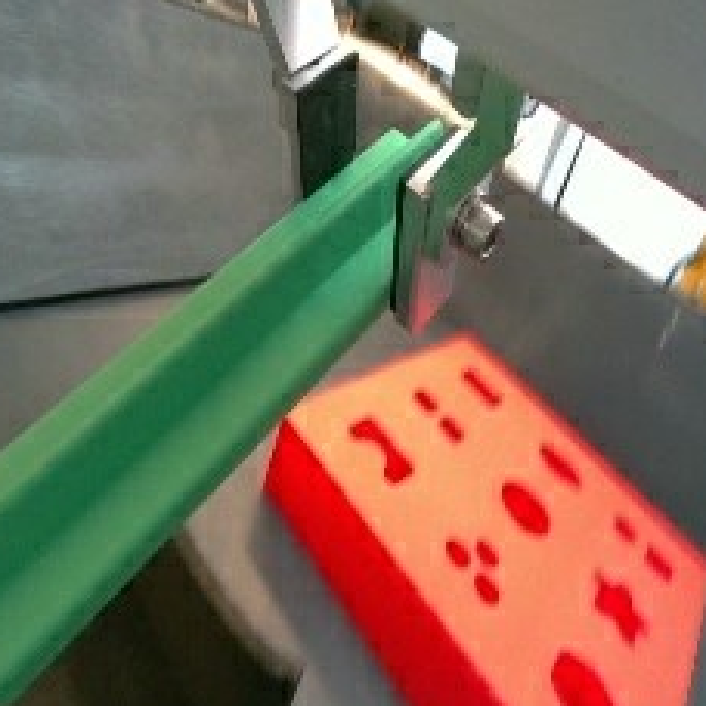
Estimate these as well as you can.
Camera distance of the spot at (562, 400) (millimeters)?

Around 509mm.

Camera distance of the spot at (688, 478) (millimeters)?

Around 450mm.

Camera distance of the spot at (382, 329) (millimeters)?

Around 516mm.

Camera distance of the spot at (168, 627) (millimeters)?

Around 214mm.

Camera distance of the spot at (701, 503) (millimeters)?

Around 446mm.

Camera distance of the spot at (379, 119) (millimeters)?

Around 627mm.

